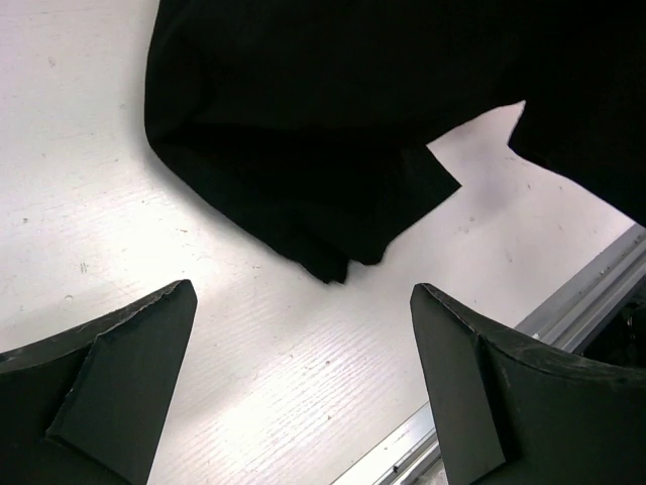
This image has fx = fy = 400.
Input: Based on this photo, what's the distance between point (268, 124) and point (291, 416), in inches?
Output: Close to 8.0 in.
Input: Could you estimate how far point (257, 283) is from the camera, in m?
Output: Around 0.288 m.
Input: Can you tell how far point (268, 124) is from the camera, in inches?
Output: Approximately 11.1 in.
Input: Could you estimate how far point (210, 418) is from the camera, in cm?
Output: About 25.1 cm from the camera.
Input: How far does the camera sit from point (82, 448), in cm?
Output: 8.1 cm, roughly.
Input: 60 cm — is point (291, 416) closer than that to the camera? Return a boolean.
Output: true
